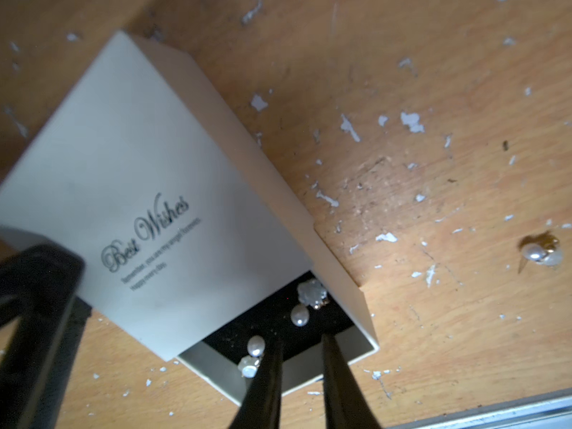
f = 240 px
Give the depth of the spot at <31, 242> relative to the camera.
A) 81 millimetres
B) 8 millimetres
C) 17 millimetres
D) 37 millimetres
A
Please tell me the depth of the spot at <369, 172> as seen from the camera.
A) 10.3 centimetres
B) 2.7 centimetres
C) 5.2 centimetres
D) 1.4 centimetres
A
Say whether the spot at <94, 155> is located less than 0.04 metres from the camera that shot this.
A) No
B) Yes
A
